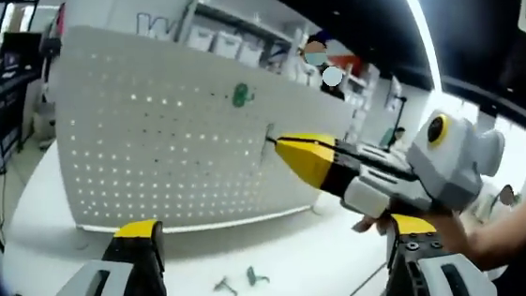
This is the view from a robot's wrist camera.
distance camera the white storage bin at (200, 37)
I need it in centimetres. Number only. 191.9
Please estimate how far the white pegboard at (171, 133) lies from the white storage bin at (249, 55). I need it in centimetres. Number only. 228.1
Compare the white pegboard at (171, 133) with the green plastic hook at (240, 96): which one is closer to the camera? white pegboard
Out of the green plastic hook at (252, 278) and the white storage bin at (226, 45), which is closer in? green plastic hook
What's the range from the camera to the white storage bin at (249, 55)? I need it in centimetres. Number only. 238.2
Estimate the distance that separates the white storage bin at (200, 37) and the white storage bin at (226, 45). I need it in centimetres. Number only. 32.7
